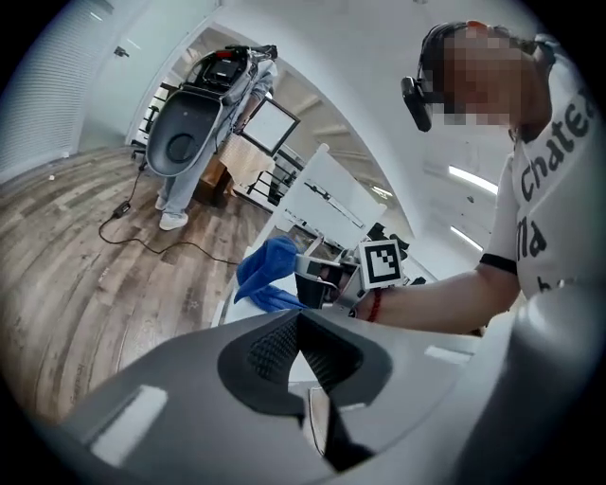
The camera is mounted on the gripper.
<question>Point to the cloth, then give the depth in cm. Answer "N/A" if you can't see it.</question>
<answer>(265, 276), 20.8 centimeters</answer>
